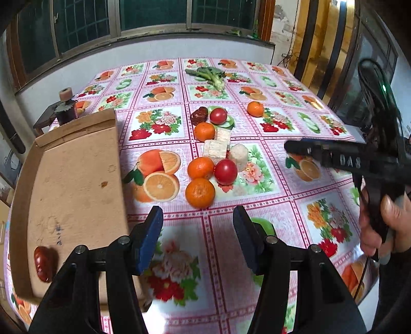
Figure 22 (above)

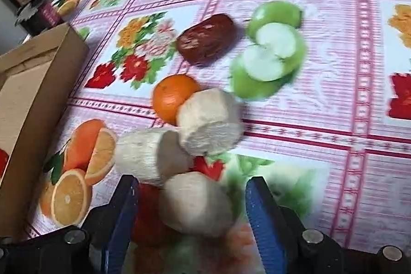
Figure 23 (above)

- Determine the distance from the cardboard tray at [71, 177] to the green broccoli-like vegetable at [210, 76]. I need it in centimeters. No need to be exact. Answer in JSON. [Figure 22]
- {"answer_cm": 41}
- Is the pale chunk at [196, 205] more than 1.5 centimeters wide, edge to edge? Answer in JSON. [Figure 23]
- {"answer": true}
